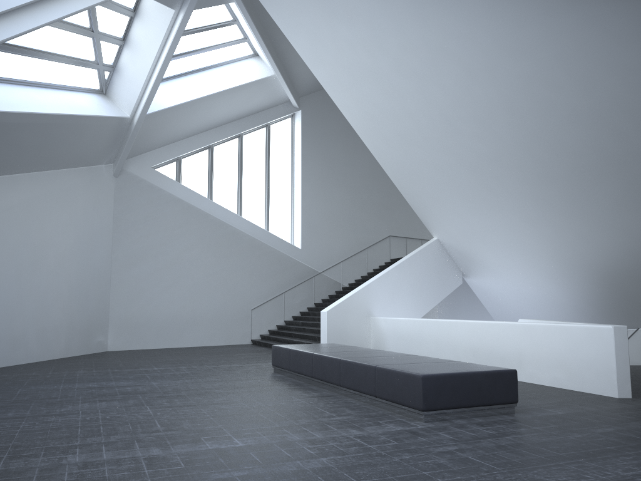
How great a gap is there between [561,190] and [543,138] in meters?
1.48

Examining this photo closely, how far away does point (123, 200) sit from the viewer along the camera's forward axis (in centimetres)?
1819

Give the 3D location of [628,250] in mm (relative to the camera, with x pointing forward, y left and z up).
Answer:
(11240, -6242, -196)

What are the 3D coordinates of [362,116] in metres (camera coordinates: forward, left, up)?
(15.26, -1.16, 3.40)

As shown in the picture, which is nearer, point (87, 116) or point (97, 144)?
point (87, 116)

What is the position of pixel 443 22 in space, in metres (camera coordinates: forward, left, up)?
(9.61, -2.13, 3.78)

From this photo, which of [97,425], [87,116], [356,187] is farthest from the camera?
[356,187]

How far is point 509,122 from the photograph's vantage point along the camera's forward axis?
10598 mm

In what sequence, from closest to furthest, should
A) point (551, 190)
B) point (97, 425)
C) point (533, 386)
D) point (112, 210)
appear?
point (97, 425) → point (533, 386) → point (551, 190) → point (112, 210)

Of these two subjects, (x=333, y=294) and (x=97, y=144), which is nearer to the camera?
(x=97, y=144)

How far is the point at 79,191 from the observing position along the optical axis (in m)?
16.1

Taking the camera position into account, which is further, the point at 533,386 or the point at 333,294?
the point at 333,294

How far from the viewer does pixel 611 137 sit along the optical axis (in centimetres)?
896

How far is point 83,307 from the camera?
16.2 m

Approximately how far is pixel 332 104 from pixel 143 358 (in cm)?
1420

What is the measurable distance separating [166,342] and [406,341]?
28.6 ft

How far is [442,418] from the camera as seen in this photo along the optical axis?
681 cm

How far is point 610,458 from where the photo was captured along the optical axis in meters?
5.13

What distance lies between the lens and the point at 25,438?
233 inches

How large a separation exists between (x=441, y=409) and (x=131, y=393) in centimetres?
508

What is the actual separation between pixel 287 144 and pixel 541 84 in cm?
1522

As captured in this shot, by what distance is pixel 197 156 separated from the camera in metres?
20.7

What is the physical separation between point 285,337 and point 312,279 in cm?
445
